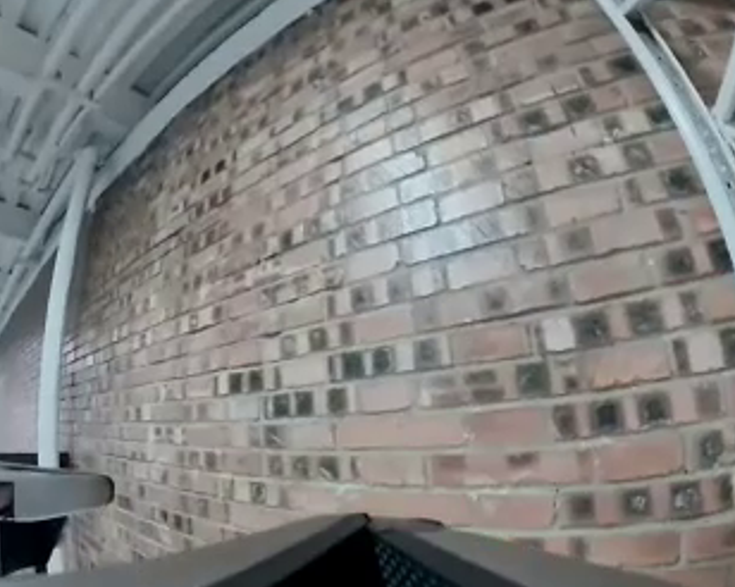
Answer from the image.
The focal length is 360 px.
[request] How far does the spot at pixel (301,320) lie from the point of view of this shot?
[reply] 0.722m
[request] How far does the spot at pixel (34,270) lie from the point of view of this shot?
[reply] 2.612m
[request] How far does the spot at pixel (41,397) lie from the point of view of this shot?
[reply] 1.217m
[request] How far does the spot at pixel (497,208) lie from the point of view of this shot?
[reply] 0.562m
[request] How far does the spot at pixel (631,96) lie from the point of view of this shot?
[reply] 0.480m
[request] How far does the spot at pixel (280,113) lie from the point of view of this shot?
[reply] 0.952m
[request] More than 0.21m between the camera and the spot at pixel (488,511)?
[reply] Yes
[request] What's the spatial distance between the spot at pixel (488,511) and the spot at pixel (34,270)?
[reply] 3.922m
